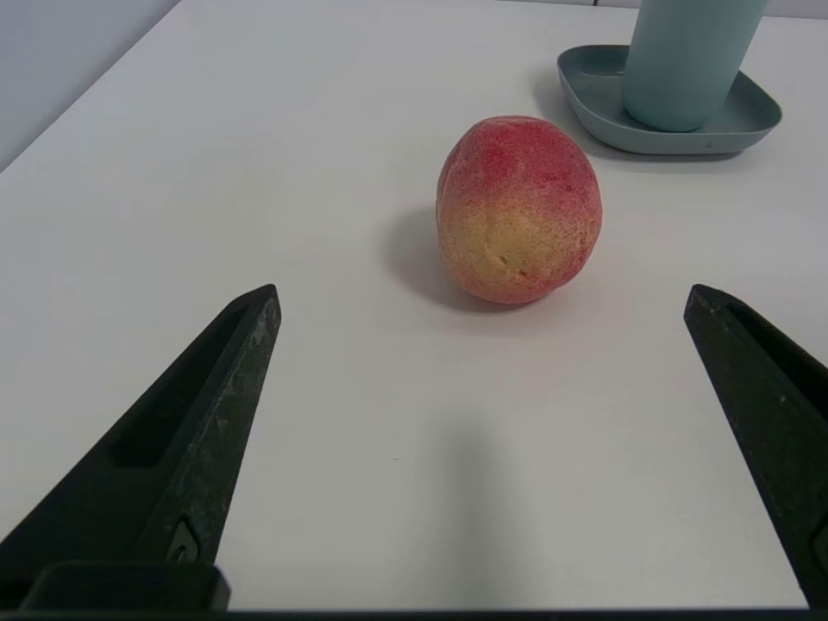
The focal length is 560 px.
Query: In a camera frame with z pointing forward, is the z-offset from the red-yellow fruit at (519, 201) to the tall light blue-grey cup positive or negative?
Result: positive
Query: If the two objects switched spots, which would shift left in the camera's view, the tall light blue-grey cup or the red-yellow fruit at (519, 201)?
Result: the tall light blue-grey cup
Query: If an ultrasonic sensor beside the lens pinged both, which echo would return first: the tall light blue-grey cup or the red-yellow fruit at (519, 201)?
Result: the red-yellow fruit
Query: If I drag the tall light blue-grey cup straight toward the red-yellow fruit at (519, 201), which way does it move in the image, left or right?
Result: left
